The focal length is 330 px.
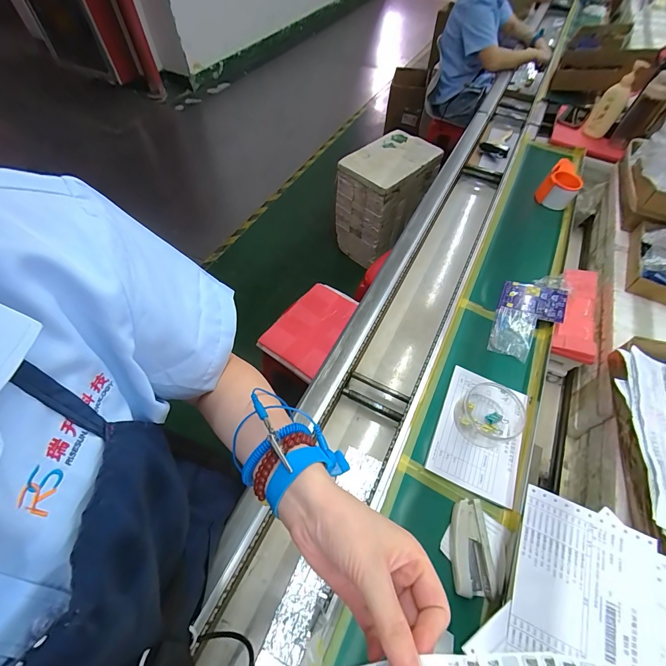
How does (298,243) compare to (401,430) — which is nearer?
(401,430)

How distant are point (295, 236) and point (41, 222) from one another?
2094 millimetres

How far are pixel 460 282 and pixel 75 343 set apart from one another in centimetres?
73.2

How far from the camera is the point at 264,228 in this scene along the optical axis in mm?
2232

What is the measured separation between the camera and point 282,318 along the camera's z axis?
1018 millimetres

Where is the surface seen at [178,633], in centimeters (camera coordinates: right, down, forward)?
(-16.4, 31.7, 34.9)

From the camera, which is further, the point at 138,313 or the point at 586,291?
the point at 586,291

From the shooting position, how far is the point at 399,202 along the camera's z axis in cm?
150.9

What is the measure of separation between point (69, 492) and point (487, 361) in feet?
2.118

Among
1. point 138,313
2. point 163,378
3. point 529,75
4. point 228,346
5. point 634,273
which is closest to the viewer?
point 138,313

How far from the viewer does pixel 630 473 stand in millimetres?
500

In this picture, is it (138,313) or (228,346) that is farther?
(228,346)

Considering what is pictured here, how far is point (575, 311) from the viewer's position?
713mm

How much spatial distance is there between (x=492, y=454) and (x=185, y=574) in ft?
1.547

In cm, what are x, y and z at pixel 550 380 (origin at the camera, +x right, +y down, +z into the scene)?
(48.7, 10.7, 73.9)

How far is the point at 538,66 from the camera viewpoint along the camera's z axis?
4.751ft

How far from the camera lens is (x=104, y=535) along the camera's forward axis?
202 millimetres

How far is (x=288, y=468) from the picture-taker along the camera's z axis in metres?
0.248

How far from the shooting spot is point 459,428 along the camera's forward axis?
1.880 feet

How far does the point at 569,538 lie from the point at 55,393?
1.693 feet

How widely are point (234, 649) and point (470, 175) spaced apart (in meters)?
1.386

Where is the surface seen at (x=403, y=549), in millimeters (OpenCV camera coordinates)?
(47, 144, 220)

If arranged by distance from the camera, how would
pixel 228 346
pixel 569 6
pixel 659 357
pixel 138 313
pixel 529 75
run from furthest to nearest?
pixel 569 6
pixel 529 75
pixel 659 357
pixel 228 346
pixel 138 313
